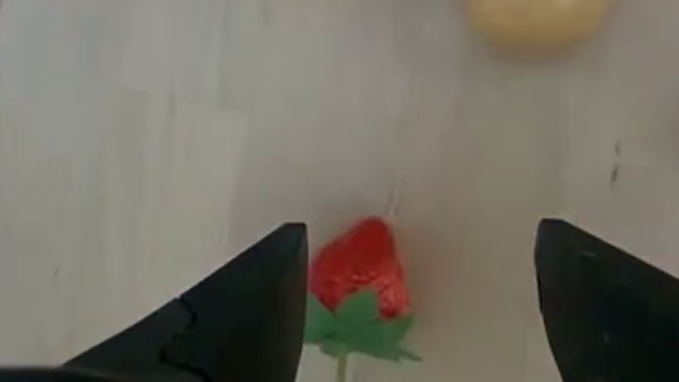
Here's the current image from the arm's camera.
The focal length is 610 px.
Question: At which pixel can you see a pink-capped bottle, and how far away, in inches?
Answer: This photo doesn't show any pink-capped bottle.

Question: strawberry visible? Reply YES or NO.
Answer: YES.

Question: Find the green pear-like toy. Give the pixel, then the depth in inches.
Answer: This photo doesn't show any green pear-like toy.

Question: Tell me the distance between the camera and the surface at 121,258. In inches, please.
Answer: Approximately 7 in.

